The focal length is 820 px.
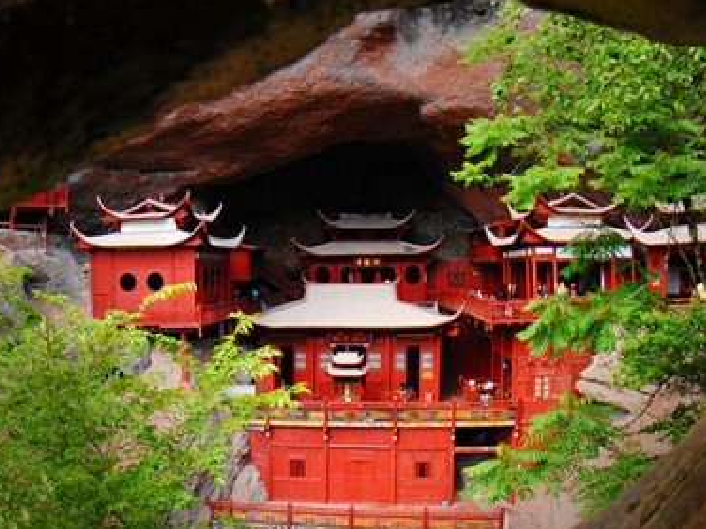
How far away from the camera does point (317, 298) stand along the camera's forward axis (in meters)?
17.2

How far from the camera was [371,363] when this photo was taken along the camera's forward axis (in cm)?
1651

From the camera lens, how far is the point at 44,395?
15.1 feet

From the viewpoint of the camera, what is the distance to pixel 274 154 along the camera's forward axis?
58.9 ft

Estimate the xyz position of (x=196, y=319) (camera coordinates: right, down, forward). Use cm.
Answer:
(-314, 109, 1617)

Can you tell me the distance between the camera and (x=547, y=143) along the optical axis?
634cm

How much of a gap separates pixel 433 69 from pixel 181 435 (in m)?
12.6

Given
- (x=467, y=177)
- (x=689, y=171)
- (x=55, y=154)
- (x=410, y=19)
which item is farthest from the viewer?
(x=410, y=19)

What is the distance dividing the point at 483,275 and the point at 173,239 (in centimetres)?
784

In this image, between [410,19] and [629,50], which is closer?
[629,50]

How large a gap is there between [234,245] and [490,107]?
5.80 m

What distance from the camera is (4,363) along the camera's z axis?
15.5ft

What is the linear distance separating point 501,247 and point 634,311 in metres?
11.5

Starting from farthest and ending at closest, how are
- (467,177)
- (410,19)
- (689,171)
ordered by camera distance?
(410,19) → (467,177) → (689,171)

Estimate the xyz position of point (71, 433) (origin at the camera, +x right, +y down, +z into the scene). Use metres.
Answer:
(-1.63, 0.97, 4.62)

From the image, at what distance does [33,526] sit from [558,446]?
3.61 meters

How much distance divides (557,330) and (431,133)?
39.8ft

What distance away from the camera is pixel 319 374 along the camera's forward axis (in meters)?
16.6

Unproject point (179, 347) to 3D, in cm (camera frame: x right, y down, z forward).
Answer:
(-117, 56, 543)

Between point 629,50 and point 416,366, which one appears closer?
point 629,50

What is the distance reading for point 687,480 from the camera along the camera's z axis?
45.4 inches

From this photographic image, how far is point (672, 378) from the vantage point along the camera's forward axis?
701 centimetres

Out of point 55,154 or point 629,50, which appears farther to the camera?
point 629,50
